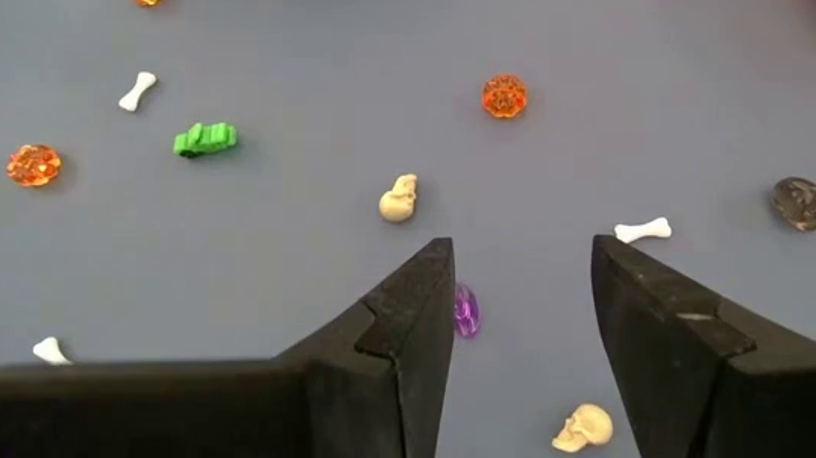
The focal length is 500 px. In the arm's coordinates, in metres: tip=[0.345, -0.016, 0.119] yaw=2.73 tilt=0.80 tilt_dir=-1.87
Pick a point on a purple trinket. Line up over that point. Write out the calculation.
Purple trinket: pixel (470, 323)
Spot straight below the gripper: (528, 338)
Offset right in the image ≈ -0.025 m
Offset up in the image ≈ 0.007 m
Image right, in the arm's axes = (cos(yaw), sin(yaw)) = (cos(2.73), sin(2.73)) = (-0.916, 0.400)
Image up, in the arm's axes = (-sin(yaw), cos(yaw)) = (-0.400, -0.916)
Move = offset right · image right + offset up · image up = -0.025 · (-0.916, 0.400) + 0.007 · (-0.400, -0.916) = (0.020, -0.016) m
New position = tip + move = (0.345, -0.016) + (0.020, -0.016) = (0.365, -0.032) m
Length of the move = √(0.020² + (-0.016)²) = 0.026 m
Lined up to begin with (within 0.02 m)? 0.026 ≥ 0.02, so no
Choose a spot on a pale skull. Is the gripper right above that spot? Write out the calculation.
Pale skull: pixel (589, 428)
Spot straight below the gripper: (528, 338)
Offset right in the image ≈ 0.023 m
Offset up in the image ≈ -0.036 m
Image right, in the arm's axes = (cos(yaw), sin(yaw)) = (cos(2.73), sin(2.73)) = (-0.916, 0.400)
Image up, in the arm's axes = (-sin(yaw), cos(yaw)) = (-0.400, -0.916)
Move = offset right · image right + offset up · image up = 0.023 · (-0.916, 0.400) + (-0.036) · (-0.400, -0.916) = (-0.007, 0.042) m
New position = tip + move = (0.345, -0.016) + (-0.007, 0.042) = (0.338, 0.026) m
Length of the move = √((-0.007)² + 0.042²) = 0.043 m
Lined up (within 0.02 m)? 0.043 ≥ 0.02, so no
